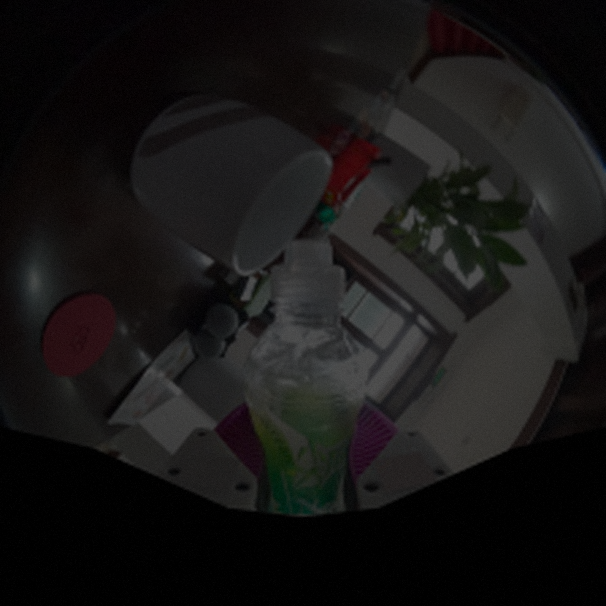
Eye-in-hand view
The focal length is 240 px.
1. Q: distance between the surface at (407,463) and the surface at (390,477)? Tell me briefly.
1.1cm or so.
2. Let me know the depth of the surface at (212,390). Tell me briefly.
28.6cm from the camera.
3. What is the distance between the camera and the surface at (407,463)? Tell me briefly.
Around 6.8cm.
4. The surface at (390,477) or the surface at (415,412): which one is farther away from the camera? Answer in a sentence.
The surface at (415,412) is further.
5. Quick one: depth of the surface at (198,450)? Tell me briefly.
About 7.6cm.
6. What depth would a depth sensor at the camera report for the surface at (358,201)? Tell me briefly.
Looks like 362.1cm.
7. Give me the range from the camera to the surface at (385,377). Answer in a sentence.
It's roughly 387.1cm from the lens.
